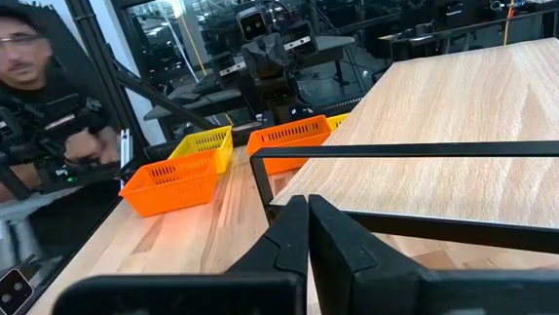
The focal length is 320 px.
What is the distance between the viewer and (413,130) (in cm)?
24.9

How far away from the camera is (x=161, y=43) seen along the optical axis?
3790 mm

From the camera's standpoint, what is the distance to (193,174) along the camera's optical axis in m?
0.641

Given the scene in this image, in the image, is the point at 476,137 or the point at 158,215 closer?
the point at 476,137

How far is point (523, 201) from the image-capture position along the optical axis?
0.449 ft

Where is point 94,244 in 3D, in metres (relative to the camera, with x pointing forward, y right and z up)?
(0.508, -0.297, -0.139)

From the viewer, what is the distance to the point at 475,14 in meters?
2.181

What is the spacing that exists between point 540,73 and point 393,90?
5.30 inches

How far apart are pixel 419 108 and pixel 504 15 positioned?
2556mm

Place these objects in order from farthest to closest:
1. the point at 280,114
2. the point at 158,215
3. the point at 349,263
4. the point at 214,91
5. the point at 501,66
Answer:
the point at 214,91, the point at 280,114, the point at 158,215, the point at 501,66, the point at 349,263

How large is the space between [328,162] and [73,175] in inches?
33.89

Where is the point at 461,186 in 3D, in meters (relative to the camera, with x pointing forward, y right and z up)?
(0.158, 0.092, -0.015)

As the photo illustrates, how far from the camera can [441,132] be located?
9.16 inches

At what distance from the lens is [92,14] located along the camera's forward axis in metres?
0.668

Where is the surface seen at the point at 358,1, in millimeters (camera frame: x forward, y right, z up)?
(3411, 867, 1699)

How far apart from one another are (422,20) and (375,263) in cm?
289.9

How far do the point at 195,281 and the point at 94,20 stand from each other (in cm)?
80.6

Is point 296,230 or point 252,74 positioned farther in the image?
point 252,74

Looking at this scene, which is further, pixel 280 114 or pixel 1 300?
pixel 280 114

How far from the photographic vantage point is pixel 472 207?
0.142 m

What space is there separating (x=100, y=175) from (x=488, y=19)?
2582mm

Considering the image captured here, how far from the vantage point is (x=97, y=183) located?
841mm

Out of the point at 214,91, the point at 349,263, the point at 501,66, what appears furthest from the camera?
the point at 214,91
